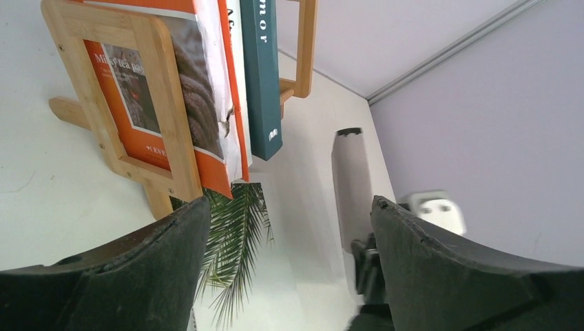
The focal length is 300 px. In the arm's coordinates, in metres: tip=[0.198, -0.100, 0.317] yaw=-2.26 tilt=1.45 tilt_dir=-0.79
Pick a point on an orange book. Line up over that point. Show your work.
Orange book: pixel (201, 45)
Where the gripper would land: (118, 282)
Offset right in the image: about -0.044 m (measured parallel to the ground, though from here the point appears right of the landing spot)
Offset up in the image: about 0.140 m
Image right, in the arm's axes = (cos(yaw), sin(yaw)) = (cos(-2.26), sin(-2.26)) = (-0.636, -0.772)
Image up, in the arm's axes = (-sin(yaw), cos(yaw)) = (0.772, -0.636)
Move = offset right * image right + offset up * image up = -0.044 * (-0.636, -0.772) + 0.140 * (0.772, -0.636) = (0.136, -0.055) m
Target = tip + move = (0.198, -0.100) + (0.136, -0.055) = (0.334, -0.155) m
Length of the move = sqrt(0.136^2 + (-0.055)^2) = 0.147 m
Lined up before the move (within 0.02 m)? 0.147 >= 0.02, so no
